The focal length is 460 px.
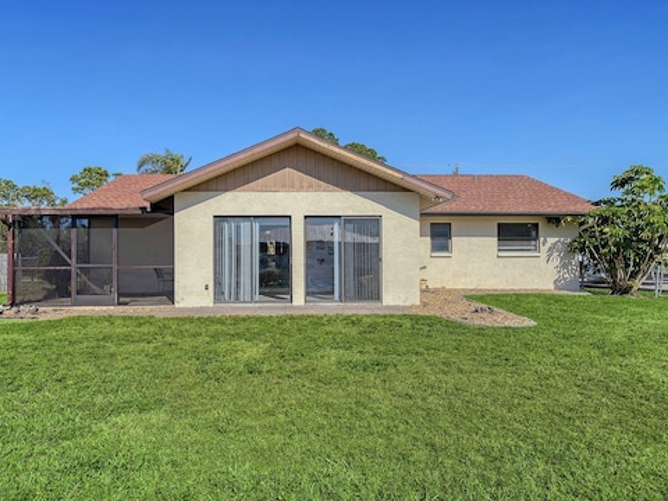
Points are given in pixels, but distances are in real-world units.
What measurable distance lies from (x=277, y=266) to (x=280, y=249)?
449 millimetres

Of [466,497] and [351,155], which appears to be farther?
[351,155]

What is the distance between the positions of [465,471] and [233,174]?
9913 mm

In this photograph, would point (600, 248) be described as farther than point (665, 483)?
Yes

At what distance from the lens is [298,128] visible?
1116cm

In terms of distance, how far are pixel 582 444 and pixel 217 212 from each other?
9734 millimetres

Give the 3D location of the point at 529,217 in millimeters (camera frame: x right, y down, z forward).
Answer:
(7205, -1219, 17391)

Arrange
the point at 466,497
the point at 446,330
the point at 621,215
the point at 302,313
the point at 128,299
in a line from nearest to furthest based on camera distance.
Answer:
the point at 466,497 → the point at 446,330 → the point at 302,313 → the point at 128,299 → the point at 621,215

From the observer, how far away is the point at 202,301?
1178 cm

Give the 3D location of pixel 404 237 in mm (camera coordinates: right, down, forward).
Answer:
(1839, -355, 12255)

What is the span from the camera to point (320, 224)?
12138 millimetres

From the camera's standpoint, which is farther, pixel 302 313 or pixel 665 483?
pixel 302 313

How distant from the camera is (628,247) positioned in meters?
15.4

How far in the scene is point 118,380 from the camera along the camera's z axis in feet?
18.1

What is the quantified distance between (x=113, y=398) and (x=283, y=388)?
1849mm

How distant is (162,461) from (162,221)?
505 inches

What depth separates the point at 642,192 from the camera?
15.7 metres

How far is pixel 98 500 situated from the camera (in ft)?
9.49

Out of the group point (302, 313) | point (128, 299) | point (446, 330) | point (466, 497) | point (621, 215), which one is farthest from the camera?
point (621, 215)

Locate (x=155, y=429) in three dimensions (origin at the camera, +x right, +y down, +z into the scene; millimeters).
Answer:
(-1613, 1607, 4046)

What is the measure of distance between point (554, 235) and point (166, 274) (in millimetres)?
13883

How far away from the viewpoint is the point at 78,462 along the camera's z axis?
3400 mm

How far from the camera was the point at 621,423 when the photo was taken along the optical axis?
4426 mm
